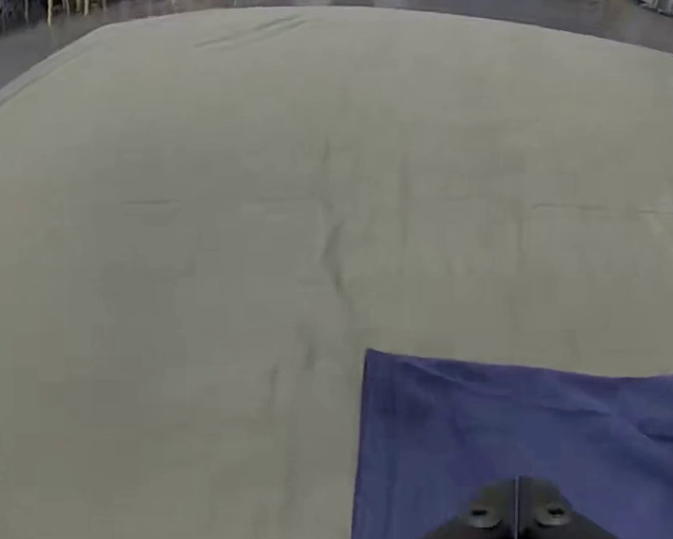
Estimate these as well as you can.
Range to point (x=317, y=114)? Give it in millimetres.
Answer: 596 millimetres
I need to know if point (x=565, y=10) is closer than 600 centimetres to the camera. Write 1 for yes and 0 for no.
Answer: 1
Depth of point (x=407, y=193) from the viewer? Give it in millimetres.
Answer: 452 millimetres
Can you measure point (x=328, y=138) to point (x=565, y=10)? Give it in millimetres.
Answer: 4618 millimetres
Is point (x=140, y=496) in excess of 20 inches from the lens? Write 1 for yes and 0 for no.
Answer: 0
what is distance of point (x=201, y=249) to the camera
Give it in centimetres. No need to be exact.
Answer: 41 centimetres
